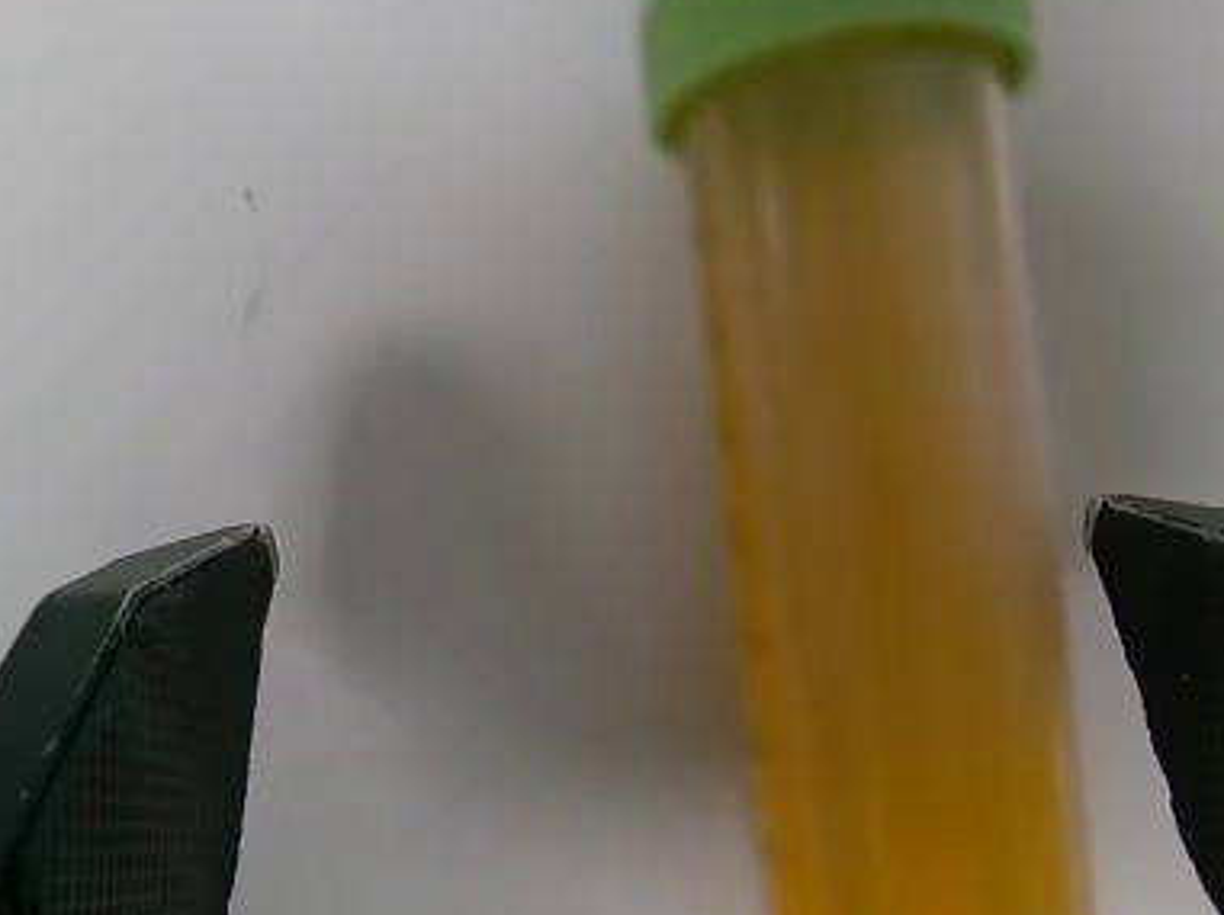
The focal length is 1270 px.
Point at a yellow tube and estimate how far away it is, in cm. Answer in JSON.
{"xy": [888, 550], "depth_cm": 8.7}
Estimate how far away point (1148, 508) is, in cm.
9.7
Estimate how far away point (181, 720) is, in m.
0.08
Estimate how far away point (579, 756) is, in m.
0.12
